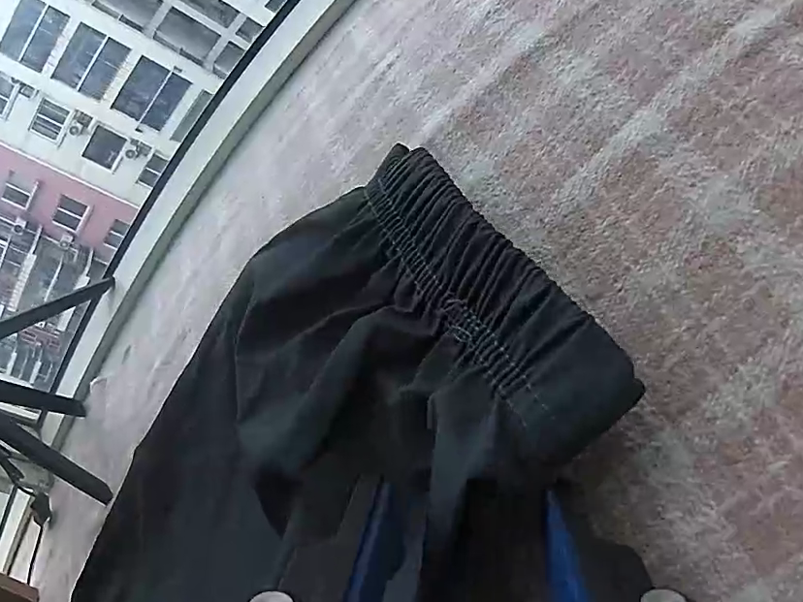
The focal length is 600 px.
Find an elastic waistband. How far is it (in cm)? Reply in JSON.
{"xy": [547, 359], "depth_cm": 13.0}
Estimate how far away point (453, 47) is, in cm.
23.7
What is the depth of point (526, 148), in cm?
18.6
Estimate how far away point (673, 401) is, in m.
0.128
